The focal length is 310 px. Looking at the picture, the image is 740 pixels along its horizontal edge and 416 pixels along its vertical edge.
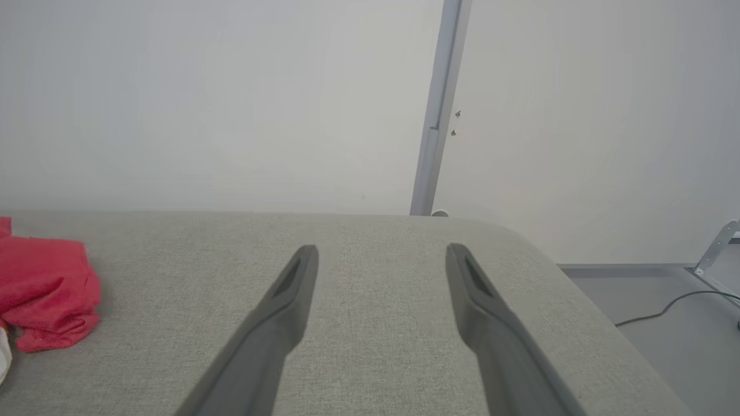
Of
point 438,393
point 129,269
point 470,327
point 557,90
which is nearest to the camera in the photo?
point 470,327

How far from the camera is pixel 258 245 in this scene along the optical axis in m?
0.363

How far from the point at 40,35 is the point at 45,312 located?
0.438 metres

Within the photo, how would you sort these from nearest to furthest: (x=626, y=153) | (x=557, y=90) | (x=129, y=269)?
(x=129, y=269) < (x=557, y=90) < (x=626, y=153)

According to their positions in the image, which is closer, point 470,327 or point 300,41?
point 470,327

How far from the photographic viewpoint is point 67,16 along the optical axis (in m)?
0.406

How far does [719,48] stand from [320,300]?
97.8 centimetres

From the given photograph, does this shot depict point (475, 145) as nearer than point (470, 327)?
No

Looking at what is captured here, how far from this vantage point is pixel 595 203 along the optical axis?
80.2 cm

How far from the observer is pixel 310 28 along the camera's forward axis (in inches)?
18.46

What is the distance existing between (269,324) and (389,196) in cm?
56.8

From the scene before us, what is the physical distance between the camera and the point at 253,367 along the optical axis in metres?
0.067

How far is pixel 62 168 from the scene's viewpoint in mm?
501

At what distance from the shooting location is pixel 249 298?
0.285 meters

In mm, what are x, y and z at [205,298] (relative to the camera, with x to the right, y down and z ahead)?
(-145, 80, 280)

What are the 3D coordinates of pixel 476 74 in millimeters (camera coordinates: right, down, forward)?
(206, -259, 596)

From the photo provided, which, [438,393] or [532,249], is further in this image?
[532,249]

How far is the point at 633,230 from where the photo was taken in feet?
2.853

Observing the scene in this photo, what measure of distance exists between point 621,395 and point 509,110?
54.0 centimetres

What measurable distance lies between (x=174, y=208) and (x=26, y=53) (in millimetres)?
300

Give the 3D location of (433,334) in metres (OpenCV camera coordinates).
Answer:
(0.056, 0.110, 0.278)

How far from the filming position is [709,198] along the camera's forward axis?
834 mm

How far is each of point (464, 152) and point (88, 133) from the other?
2.220 feet
